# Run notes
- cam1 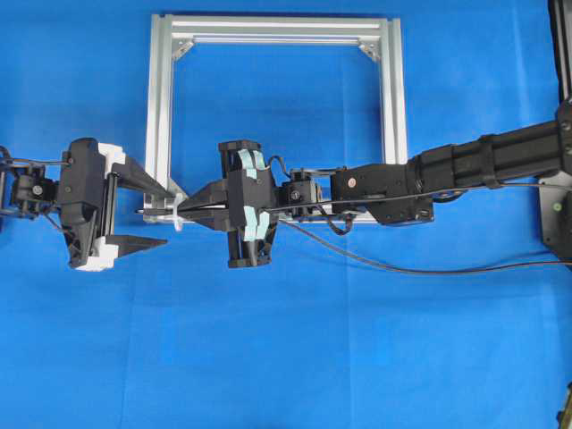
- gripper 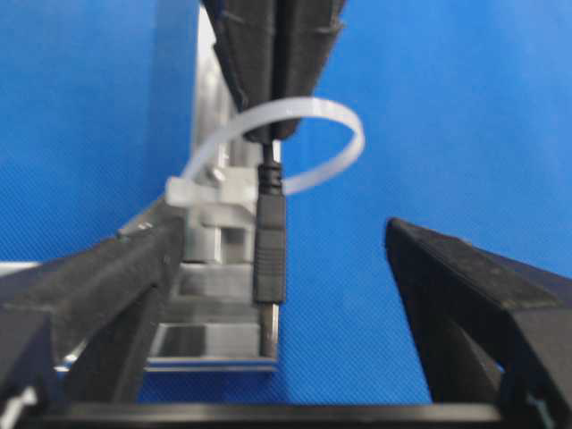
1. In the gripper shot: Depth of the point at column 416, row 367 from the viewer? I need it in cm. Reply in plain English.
Roughly 18.9 centimetres.
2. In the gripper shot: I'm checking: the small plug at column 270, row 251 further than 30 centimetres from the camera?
Nope.
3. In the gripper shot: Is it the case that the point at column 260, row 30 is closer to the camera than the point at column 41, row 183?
Yep.
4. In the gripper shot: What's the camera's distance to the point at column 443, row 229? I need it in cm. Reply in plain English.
Approximately 20.9 centimetres.
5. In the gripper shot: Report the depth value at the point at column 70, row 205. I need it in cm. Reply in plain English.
The depth is 20.5 centimetres.
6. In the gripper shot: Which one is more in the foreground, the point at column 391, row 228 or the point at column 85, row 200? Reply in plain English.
The point at column 391, row 228 is nearer the lens.
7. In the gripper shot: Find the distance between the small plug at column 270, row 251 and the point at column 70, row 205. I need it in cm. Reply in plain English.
Around 10.2 centimetres.
